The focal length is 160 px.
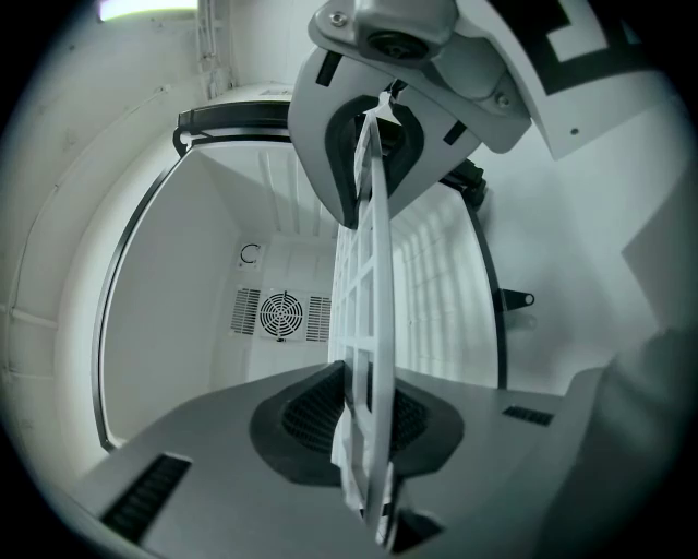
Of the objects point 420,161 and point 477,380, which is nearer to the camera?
point 420,161

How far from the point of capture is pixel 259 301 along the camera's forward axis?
308mm

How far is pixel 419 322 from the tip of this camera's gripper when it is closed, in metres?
0.24

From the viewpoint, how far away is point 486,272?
187mm

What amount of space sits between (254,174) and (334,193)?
0.21 metres

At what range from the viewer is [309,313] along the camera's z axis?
325mm

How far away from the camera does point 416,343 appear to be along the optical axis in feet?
0.99

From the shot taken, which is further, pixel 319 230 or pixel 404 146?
pixel 319 230

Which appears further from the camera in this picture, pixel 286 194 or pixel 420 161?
pixel 286 194

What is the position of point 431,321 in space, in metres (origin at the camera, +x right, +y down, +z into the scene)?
(0.146, 0.075, 0.275)

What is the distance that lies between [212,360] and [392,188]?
0.39 m

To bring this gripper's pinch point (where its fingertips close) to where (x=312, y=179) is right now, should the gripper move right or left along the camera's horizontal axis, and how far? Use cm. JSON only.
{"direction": "left", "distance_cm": 2.9}

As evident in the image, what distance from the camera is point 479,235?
0.21 meters

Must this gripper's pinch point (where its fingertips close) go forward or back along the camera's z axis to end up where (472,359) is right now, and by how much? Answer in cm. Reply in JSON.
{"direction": "forward", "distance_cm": 7.3}

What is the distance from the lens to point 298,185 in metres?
0.24

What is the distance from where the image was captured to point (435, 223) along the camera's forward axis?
0.28 metres

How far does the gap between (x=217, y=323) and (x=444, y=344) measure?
41.9cm

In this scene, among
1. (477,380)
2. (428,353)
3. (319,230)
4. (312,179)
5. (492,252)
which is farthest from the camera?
(319,230)

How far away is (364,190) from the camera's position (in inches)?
4.20

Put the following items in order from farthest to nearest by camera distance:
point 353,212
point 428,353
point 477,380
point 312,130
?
point 428,353
point 477,380
point 353,212
point 312,130

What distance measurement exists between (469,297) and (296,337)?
0.31m

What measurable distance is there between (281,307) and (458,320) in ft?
1.03

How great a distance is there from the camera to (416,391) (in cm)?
6.6

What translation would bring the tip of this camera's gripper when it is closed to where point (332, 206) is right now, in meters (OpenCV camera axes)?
(-0.020, -0.101, -0.008)

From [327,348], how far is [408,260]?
0.26 meters

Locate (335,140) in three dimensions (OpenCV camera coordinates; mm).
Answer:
(-7, -67, 65)

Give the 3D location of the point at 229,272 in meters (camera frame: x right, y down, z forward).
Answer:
(-0.259, -0.016, 0.309)
